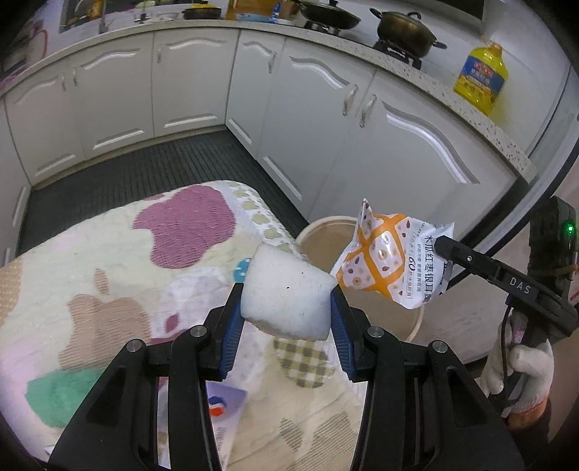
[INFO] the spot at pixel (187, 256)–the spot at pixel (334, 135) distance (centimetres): 61.1
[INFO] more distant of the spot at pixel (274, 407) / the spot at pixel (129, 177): spot at pixel (129, 177)
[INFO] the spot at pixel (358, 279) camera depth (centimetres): 18.5
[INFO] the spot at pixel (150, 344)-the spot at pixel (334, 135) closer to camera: spot at pixel (150, 344)
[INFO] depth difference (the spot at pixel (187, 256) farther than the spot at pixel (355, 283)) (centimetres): 4.1
